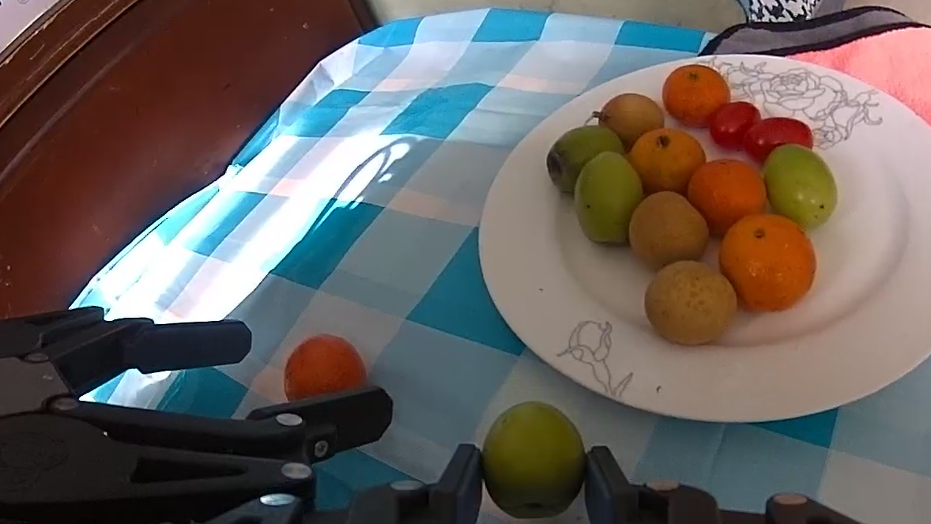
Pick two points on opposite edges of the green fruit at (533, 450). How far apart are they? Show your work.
Real size: about 2.8 cm
Endpoints: (533, 401), (533, 518)
Size in pixels = 518 - 401 = 117 px
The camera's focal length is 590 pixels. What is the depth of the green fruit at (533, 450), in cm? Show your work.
Depth = focal length * real size / size in pixels = 590 * 2.8 / 117 = 14.1 cm
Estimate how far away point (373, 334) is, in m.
0.240
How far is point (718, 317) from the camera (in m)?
0.174
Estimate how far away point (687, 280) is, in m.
0.177
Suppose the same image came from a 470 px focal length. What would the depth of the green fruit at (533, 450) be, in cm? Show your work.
Depth = focal length * real size / size in pixels = 470 * 2.8 / 117 = 11.2 cm
